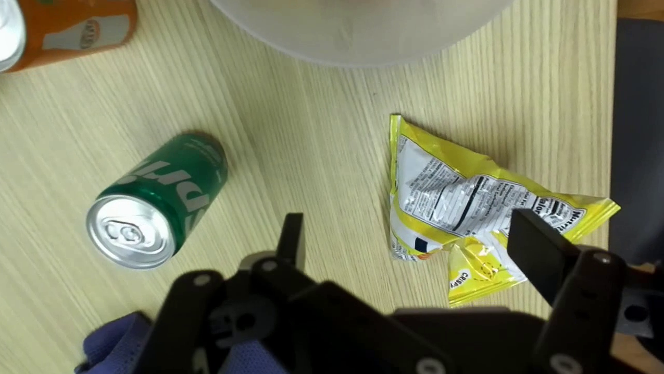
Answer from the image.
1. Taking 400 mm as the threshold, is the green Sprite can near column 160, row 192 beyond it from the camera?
No
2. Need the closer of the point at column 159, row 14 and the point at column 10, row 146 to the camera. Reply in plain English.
Going with the point at column 159, row 14.
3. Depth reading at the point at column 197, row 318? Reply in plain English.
It's about 93 mm away.
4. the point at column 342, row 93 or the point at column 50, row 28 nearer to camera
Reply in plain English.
That would be the point at column 50, row 28.
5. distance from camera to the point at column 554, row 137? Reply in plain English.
It's 288 mm away.
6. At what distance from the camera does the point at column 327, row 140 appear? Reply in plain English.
300 mm or so.
